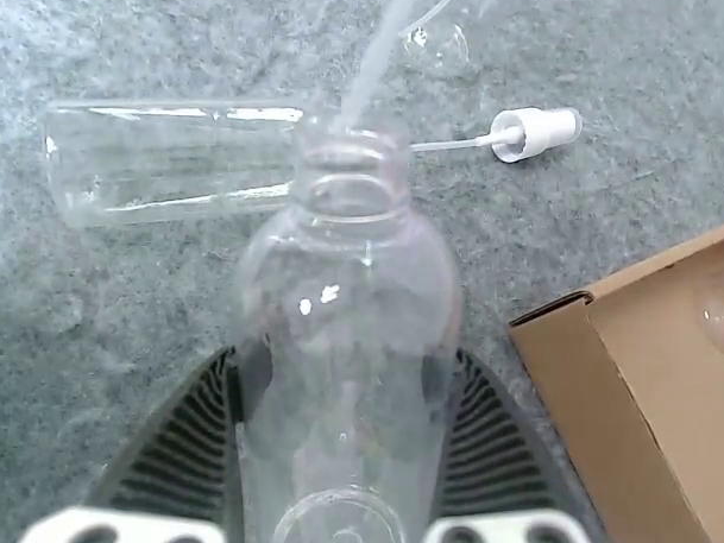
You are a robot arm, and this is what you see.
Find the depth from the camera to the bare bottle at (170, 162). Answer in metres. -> Estimated at 0.213 metres.
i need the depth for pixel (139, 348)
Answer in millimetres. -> Maybe 187 millimetres.
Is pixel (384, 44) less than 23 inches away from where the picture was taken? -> Yes.
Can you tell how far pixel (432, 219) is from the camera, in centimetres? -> Around 23.6 centimetres.
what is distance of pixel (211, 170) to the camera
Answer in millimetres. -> About 215 millimetres from the camera.
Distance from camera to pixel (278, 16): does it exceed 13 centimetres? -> Yes.
